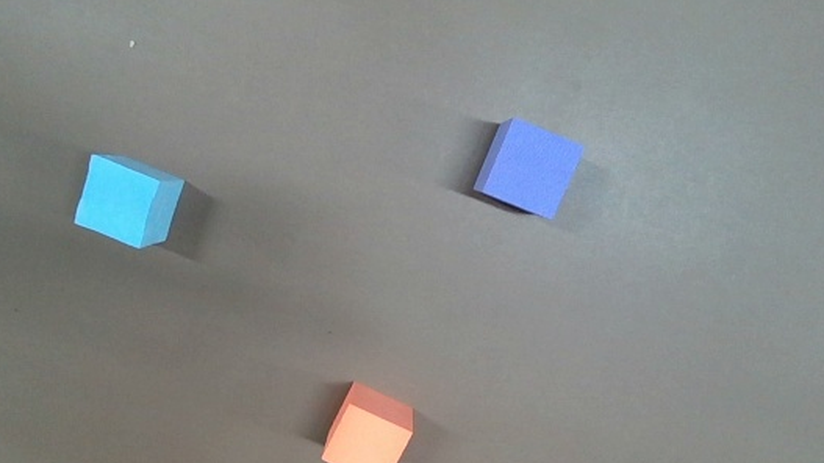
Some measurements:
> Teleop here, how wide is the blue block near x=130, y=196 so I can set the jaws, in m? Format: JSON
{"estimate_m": 0.075}
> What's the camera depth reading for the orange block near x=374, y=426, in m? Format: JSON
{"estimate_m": 0.528}
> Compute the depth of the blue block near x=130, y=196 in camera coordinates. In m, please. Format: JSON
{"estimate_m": 0.484}
